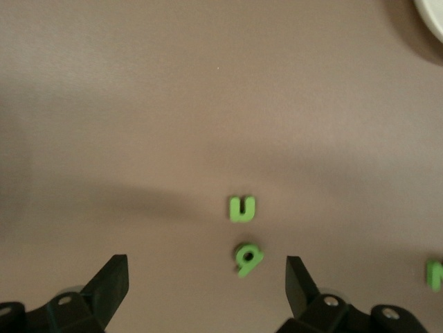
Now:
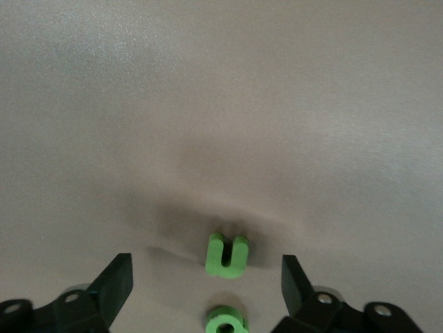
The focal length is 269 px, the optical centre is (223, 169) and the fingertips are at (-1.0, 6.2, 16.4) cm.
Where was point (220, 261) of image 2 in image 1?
[239, 211]
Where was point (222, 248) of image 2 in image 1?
[239, 202]
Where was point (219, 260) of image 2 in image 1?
[238, 210]
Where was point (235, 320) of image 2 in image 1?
[253, 248]
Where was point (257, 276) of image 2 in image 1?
[263, 219]
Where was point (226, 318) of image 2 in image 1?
[247, 248]
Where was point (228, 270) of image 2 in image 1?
[244, 216]
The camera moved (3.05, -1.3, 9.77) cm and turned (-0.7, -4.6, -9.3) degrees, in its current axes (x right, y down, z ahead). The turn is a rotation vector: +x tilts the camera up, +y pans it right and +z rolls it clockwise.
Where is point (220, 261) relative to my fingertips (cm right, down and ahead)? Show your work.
Same point in image 1: (239, 211)
Lens distortion: small
With the camera's turn undone = (239, 211) rotated by (0.7, 4.6, 9.3) degrees = (254, 212)
Shift in y = 212 − 261 = -49 px
Pixels from centre = 212 − 169 = 43 px
Depth = (focal length × move down − pixels from centre × move ahead) / shift = (269 × (-1.3) − 43 × 9.77) / (-49) = (-349.7 − 420.11) / (-49) = -769.81 / (-49) = 15.7 cm
Right of the camera = (x − centre x) × depth / focal length = (220 − 223) × 15.7 / 269 = -0.2 cm
Down from the camera = (y − centre y) × depth / focal length = (261 − 169) × 15.7 / 269 = 5.4 cm
Offset = (right, down, depth) − fingertips = (-0.2, 5.4, 15.7) − (-1.0, 6.2, 16.4) = (0.8, -0.8, -0.7) cm
Would closing now pinch that exact spot? yes
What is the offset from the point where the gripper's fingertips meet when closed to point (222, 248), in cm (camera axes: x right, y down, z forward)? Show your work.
Same point in image 1: (239, 202)
Lens distortion: small
With the camera's turn undone = (239, 202) rotated by (0.7, 4.6, 9.3) degrees = (255, 203)
Shift in y = 203 − 248 = -45 px
Pixels from centre = 203 − 169 = 34 px
Depth = (focal length × move down − pixels from centre × move ahead) / shift = (269 × (-1.3) − 34 × 9.77) / (-45) = (-349.7 − 332.18) / (-45) = -681.88 / (-45) = 15.2 cm
Right of the camera = (x − centre x) × depth / focal length = (222 − 223) × 15.2 / 269 = -0.1 cm
Down from the camera = (y − centre y) × depth / focal length = (248 − 169) × 15.2 / 269 = 4.5 cm
Offset = (right, down, depth) − fingertips = (-0.1, 4.5, 15.2) − (-1.0, 6.2, 16.4) = (0.9, -1.7, -1.2) cm
Would closing now pinch that exact spot? no
